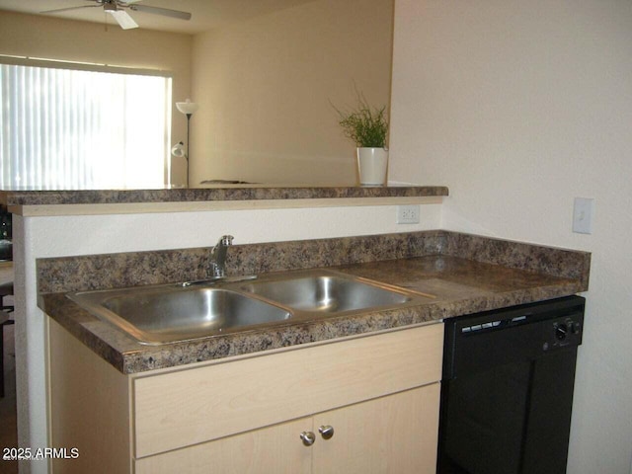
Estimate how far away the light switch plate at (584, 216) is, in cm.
187.9
